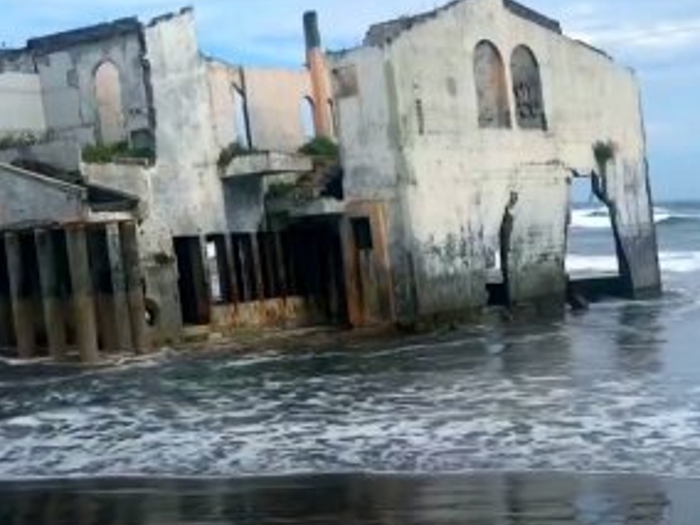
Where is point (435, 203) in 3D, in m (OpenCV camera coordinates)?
(1.48, -1.03, 24.70)

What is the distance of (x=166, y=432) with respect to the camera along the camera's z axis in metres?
14.4

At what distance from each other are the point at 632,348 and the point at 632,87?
37.5 ft

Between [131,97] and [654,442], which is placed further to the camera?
[131,97]

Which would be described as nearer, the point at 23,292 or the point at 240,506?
the point at 240,506

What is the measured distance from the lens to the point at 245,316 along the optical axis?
24.4 metres

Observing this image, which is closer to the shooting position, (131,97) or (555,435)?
(555,435)

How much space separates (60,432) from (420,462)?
4.70 metres

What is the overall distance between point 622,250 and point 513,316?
18.1ft

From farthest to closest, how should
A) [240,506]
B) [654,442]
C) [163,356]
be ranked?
[163,356] → [654,442] → [240,506]

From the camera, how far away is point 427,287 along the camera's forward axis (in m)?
24.7

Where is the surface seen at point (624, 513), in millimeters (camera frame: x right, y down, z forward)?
(1782, 1632, 9224)

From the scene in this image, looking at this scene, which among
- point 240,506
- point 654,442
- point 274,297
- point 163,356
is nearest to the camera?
point 240,506

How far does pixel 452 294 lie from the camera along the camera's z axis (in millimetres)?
25295

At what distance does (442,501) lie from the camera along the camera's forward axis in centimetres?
999

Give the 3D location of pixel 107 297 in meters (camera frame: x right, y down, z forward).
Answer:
(-3.84, 0.54, 22.23)

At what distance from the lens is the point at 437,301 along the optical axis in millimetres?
24921

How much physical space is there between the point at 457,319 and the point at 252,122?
248 inches

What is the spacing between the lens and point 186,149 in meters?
23.9

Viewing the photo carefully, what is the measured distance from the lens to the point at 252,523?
31.0 ft

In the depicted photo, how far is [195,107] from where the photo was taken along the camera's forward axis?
79.0 ft

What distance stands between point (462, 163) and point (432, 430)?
1231 centimetres

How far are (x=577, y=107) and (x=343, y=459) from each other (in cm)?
1772
